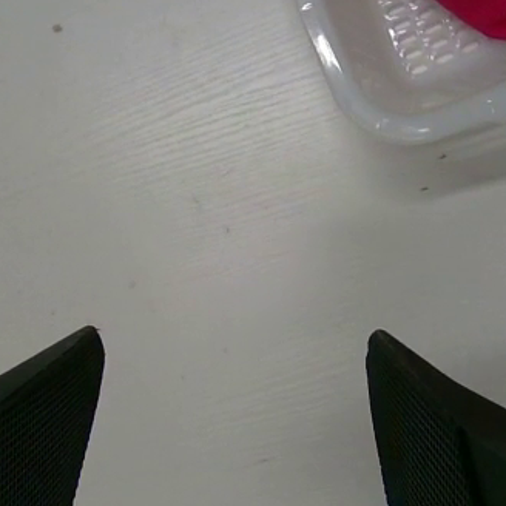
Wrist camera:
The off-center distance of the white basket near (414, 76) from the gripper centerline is 4 in to the right.
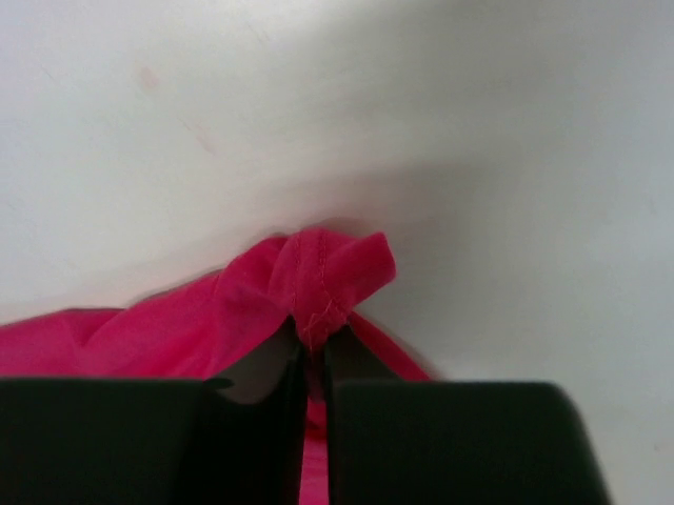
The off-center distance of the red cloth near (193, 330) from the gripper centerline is 2 in to the left.
